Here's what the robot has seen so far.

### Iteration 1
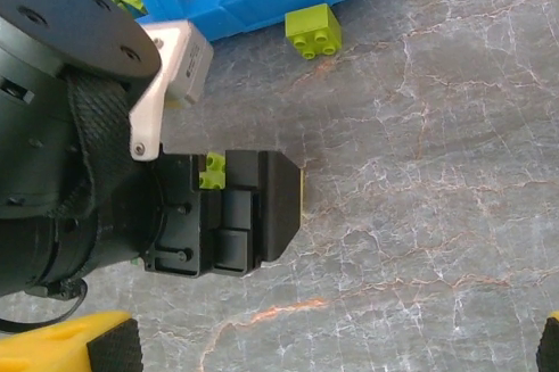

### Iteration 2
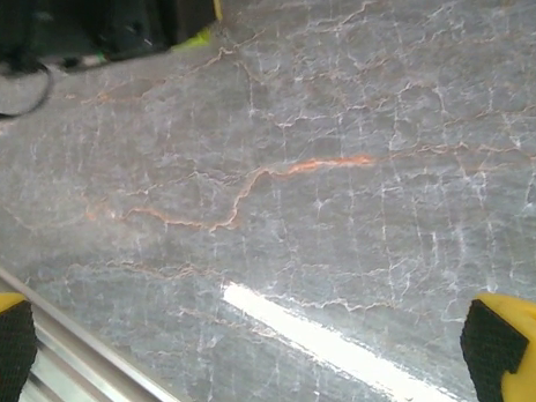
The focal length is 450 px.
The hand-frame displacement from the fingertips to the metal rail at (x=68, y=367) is 14.9 cm left, 26.0 cm down and 18.6 cm forward.
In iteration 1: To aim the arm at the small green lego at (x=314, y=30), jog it 1.6 cm left and 2.2 cm up.
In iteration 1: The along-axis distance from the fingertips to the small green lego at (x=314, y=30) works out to 24.8 cm.
